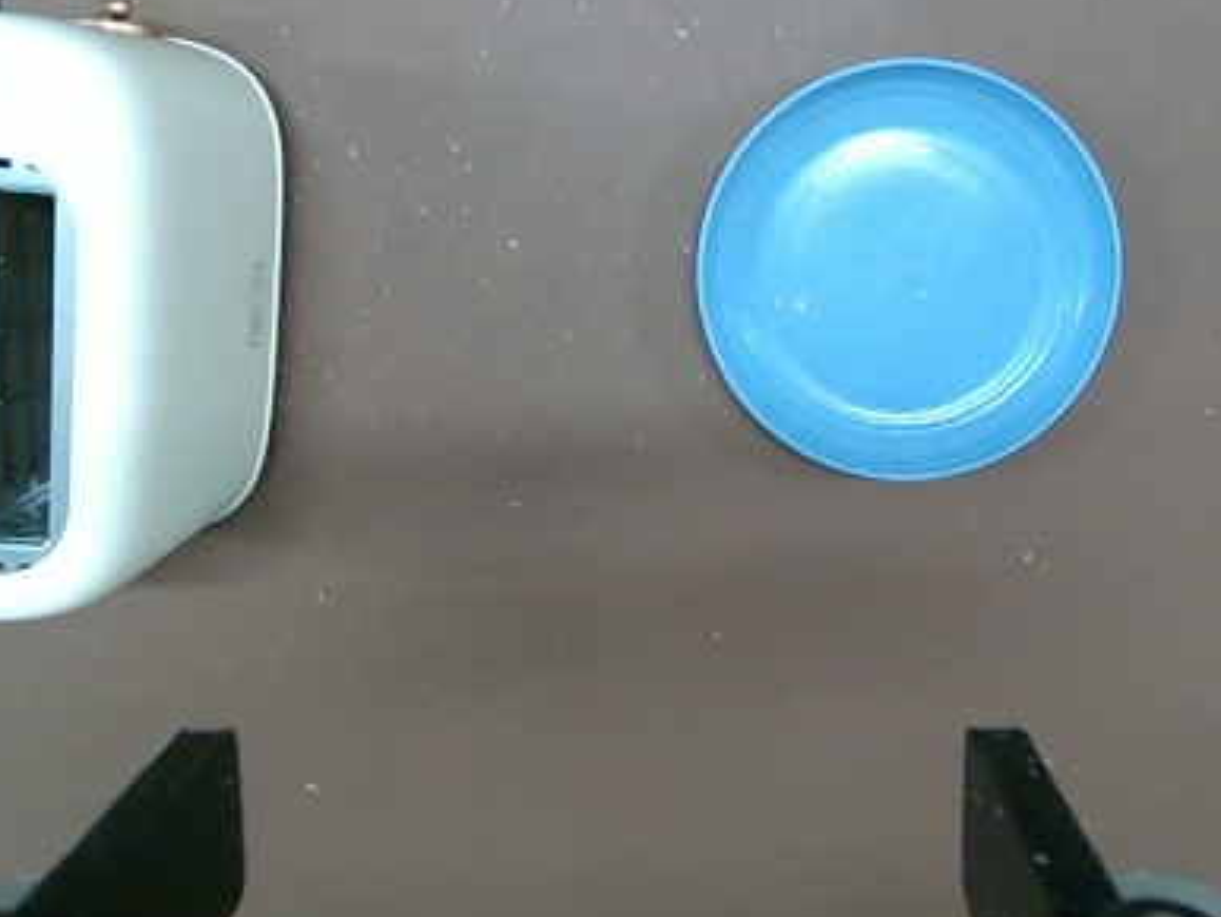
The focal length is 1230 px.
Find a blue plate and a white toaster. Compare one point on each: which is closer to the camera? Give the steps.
Blue plate: pixel (909, 260), depth ≈ 59.0 cm
White toaster: pixel (30, 222), depth ≈ 44.7 cm
Depths: 44.7 < 59.0
Closer: white toaster
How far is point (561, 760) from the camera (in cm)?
62.2
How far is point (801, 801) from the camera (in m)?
0.63
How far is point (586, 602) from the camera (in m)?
0.61
